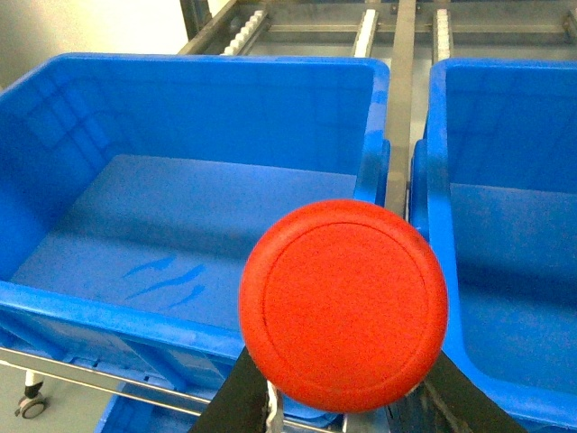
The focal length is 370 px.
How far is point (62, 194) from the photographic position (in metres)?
0.486

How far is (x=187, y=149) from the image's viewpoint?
520mm

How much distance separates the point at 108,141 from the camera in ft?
1.759

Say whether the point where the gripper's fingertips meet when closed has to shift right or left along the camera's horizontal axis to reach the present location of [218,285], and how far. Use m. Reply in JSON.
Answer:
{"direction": "left", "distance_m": 0.095}

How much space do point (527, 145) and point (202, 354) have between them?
40.5cm

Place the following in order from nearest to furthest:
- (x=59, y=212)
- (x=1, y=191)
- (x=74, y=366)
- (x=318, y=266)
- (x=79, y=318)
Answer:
1. (x=318, y=266)
2. (x=79, y=318)
3. (x=74, y=366)
4. (x=1, y=191)
5. (x=59, y=212)

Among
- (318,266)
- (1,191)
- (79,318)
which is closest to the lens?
(318,266)

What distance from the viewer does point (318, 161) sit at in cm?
47.4

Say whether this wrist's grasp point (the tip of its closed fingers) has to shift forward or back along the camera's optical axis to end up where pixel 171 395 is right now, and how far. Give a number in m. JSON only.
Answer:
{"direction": "forward", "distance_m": 0.219}

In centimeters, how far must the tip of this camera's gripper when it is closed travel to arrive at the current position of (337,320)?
4.2

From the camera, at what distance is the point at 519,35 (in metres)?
0.846

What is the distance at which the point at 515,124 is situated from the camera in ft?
1.266

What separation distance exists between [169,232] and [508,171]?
1.384 feet

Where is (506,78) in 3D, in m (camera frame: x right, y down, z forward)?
(0.205, -0.146, 0.353)

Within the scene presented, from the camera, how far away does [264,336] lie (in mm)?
60

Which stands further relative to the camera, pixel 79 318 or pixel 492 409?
pixel 79 318

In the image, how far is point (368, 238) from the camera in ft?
0.199

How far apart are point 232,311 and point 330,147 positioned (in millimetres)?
229

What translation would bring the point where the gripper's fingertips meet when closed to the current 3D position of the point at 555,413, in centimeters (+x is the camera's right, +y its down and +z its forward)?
(10.3, 5.8, 5.6)

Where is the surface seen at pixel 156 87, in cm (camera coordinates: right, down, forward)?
(-17.5, -17.5, 45.1)

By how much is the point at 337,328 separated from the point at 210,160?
497 millimetres

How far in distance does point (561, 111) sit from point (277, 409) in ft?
1.419

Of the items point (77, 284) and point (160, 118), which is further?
point (160, 118)

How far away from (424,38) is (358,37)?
0.170 metres

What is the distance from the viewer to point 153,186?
1.677 feet

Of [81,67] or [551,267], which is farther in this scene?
[81,67]

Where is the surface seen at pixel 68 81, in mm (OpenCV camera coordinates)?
(-291, -187, 462)
